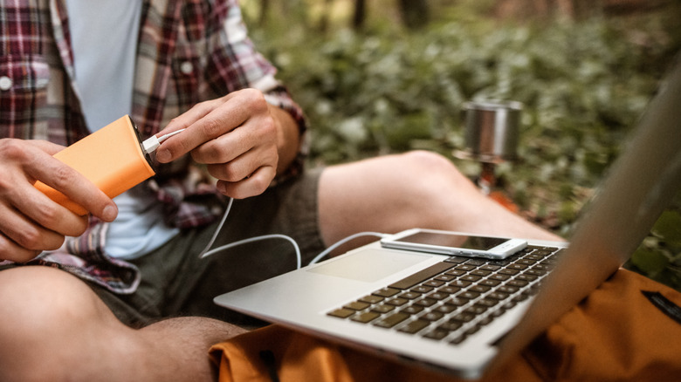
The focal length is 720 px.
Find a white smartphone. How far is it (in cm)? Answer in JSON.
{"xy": [454, 244], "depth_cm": 73.8}
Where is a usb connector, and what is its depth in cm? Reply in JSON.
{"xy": [157, 141], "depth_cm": 65.0}
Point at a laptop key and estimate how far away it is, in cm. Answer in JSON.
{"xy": [422, 276], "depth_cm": 65.1}
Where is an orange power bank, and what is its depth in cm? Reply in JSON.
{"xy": [105, 161], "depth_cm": 62.6}
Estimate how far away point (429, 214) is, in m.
0.895
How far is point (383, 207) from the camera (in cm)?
91.6
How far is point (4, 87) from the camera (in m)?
0.821
